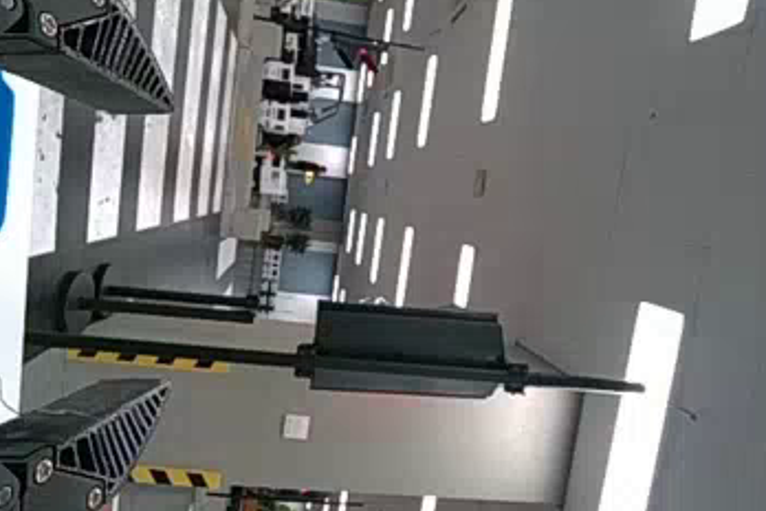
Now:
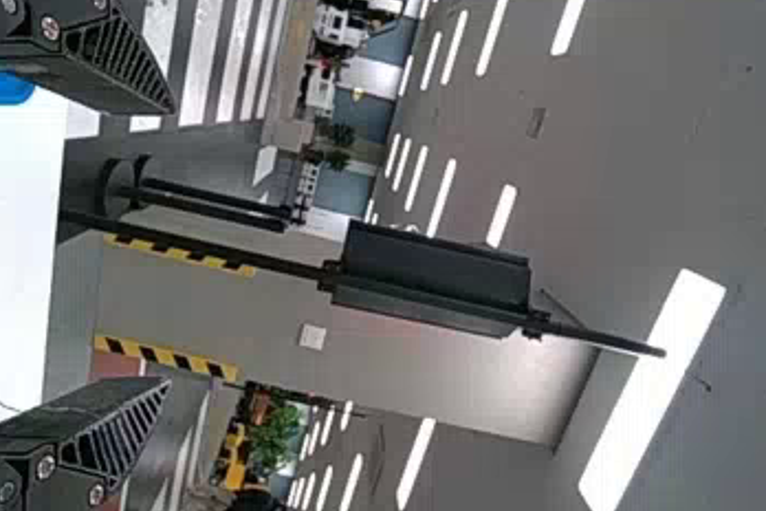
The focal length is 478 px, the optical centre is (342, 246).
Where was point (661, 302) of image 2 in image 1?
[629, 337]
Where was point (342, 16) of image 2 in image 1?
[285, 108]
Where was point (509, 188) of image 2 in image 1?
[467, 247]
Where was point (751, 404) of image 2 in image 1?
[735, 425]
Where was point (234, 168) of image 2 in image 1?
[196, 264]
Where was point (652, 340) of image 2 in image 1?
[629, 376]
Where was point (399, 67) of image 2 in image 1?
[345, 148]
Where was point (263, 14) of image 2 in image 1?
[209, 115]
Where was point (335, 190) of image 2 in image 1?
[300, 272]
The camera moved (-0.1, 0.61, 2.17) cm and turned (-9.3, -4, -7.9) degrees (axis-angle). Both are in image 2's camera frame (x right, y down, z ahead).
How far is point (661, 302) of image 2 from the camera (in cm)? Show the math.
Same point in image 1: (629, 337)
Lens distortion: small
With the camera's turn undone = (629, 337) rotated by (9.3, 4, 7.9) degrees = (658, 302)
Disparity in x = 658 - 661 = -3 px, too small to triangulate
Estimated depth ≈ 219.8 cm
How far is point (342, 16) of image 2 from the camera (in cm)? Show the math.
Same point in image 1: (285, 108)
Lens distortion: small
With the camera's turn undone = (285, 108) rotated by (9.3, 4, 7.9) degrees = (342, 15)
Disparity in y = 15 - 16 = -1 px, too small to triangulate
Estimated depth ≈ 796.1 cm
